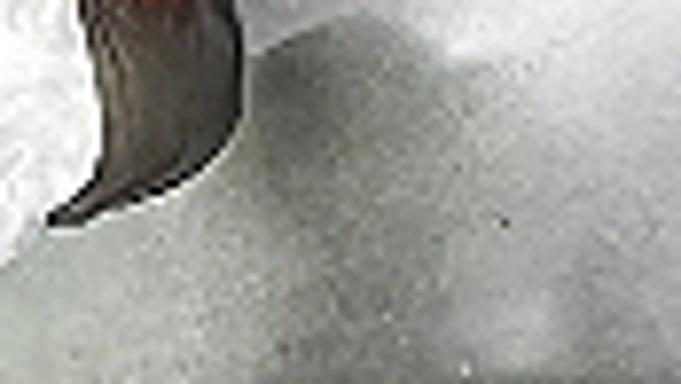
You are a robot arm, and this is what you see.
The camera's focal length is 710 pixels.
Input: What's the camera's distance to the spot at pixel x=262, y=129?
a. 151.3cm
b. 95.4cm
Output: b
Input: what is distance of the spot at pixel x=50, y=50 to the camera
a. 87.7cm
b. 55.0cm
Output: b
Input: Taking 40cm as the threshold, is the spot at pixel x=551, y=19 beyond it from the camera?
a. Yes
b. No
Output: a
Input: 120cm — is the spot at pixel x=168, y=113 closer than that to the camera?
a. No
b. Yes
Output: b
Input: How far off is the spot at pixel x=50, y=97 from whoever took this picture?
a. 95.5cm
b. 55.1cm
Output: b
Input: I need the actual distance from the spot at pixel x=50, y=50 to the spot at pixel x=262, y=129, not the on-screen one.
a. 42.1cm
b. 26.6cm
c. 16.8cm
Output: a
